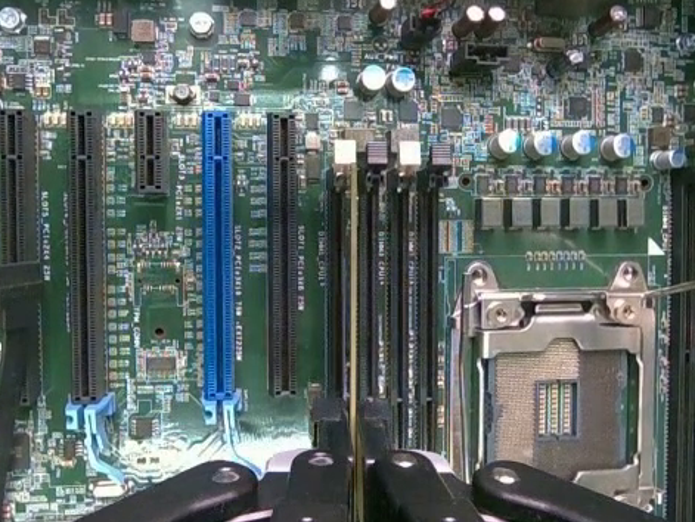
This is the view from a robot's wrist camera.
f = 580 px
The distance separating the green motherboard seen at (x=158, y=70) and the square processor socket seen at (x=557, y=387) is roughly 17 cm.
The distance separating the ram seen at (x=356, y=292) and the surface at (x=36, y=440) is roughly 11 cm.
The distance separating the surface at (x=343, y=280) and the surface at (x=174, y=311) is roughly 6 cm.
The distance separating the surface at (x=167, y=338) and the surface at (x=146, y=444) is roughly 4 cm.
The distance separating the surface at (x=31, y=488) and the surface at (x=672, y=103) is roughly 26 cm.
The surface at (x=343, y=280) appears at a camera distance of 20 cm.
